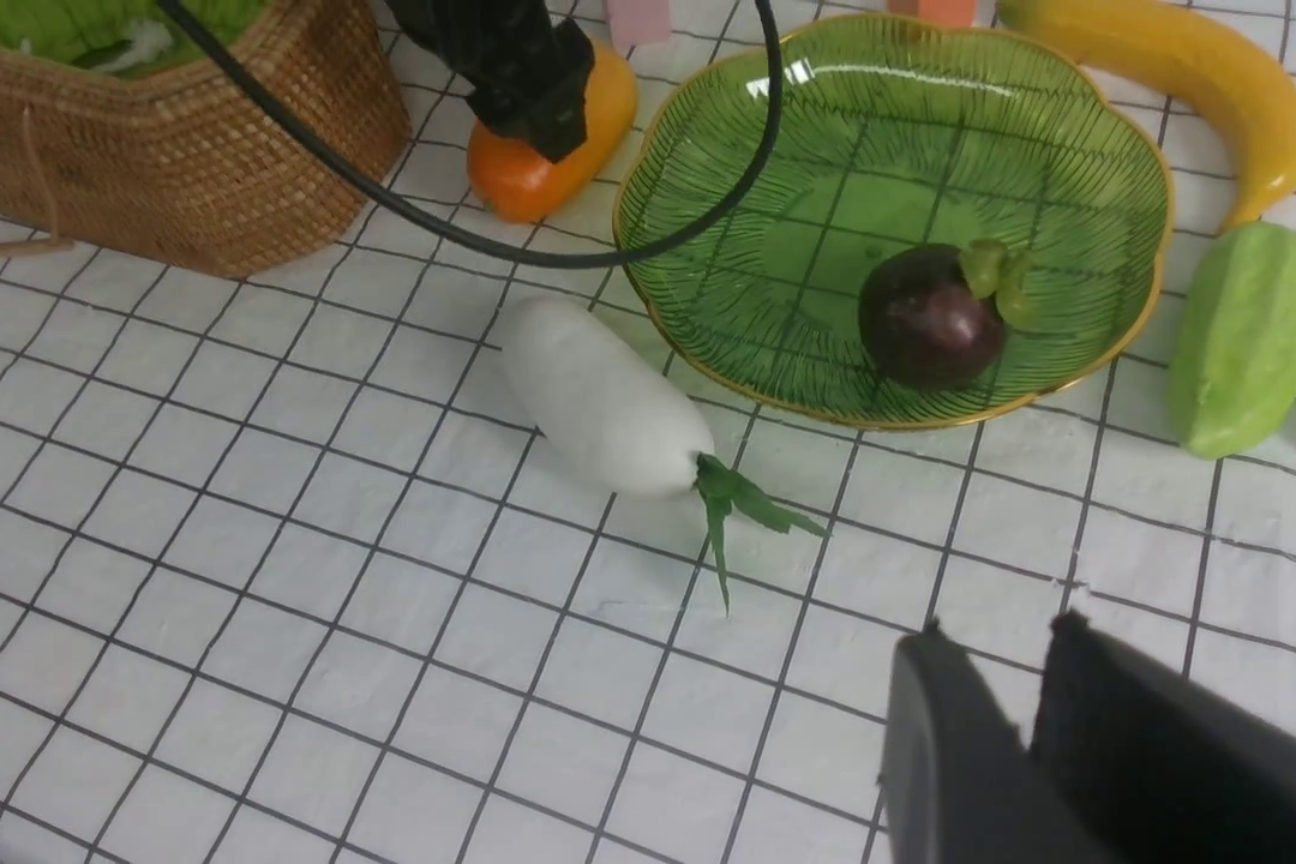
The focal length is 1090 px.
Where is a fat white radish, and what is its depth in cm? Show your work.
Position in the image: (606, 402)
Opposite edges: (607, 486), (688, 397)
Size in pixels = √((688 − 607)² + (486 − 397)²) = 120 px
True size ≈ 5.2 cm
Distance from the camera = focal length × true size ÷ size in pixels = 1090 × 5.2 ÷ 120 = 47.2 cm
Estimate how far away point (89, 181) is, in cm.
55.2
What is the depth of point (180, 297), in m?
0.590
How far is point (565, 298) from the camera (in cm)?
54.9
